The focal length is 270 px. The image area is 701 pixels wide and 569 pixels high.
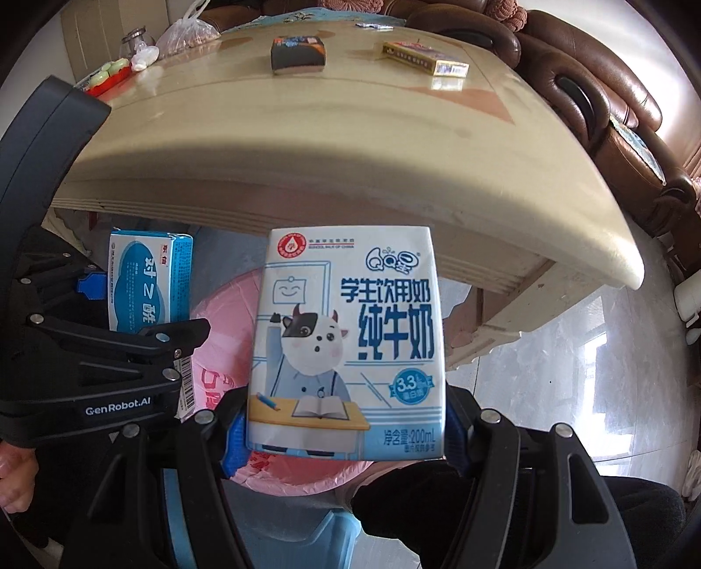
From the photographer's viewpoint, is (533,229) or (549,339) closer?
(533,229)

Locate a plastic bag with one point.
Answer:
[184, 34]

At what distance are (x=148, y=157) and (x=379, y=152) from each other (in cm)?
16.9

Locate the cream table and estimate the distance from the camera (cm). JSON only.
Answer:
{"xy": [350, 131], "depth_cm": 13.4}

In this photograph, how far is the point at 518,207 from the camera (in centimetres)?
12.0

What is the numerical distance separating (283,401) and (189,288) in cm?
9.1

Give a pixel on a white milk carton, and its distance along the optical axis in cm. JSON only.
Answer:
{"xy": [350, 345], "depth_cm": 8.4}

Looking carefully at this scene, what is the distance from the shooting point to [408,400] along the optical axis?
0.076 m

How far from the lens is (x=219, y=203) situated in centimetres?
17.1

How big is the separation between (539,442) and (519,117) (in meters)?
0.276

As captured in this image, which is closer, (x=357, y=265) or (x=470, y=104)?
(x=357, y=265)

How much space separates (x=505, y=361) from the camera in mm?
546

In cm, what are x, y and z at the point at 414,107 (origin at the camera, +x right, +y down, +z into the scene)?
(4.9, -13.6, 15.5)

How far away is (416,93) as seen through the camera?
17.0 cm

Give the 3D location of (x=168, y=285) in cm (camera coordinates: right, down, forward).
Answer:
(-9.2, -0.6, 11.8)

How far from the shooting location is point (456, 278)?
0.212m

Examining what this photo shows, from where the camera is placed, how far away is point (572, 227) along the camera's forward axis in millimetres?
117

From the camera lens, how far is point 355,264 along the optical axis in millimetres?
94

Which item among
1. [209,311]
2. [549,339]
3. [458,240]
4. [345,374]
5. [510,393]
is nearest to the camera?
[345,374]

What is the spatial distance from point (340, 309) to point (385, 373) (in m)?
0.025
